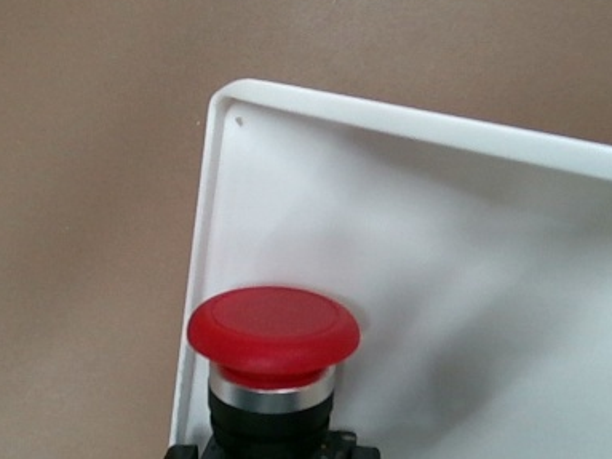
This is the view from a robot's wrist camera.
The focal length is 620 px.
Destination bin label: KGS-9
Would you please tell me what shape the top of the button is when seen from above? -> The top of the button is round.
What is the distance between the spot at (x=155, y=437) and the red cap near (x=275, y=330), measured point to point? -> 24 cm
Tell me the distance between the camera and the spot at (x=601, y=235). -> Somewhere near 14 cm.
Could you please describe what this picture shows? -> A red mushroom-shaped button with a silver collar and black body is seen in front of a white tray with a raised rim, which rests on a plain brown surface.
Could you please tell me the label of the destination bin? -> KGS-9
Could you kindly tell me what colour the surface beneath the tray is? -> Brown
